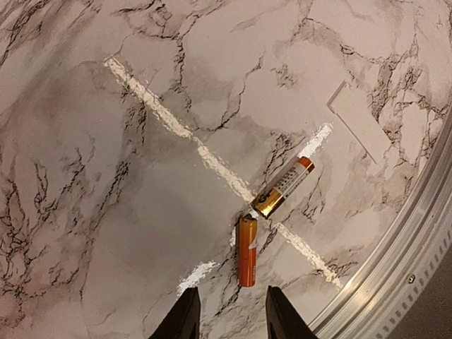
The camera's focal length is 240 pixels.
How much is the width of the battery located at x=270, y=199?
1.0 cm.
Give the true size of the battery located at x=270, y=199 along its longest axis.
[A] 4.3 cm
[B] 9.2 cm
[A]
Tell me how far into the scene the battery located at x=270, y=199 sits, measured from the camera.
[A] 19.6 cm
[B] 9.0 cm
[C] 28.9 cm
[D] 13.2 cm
[D]
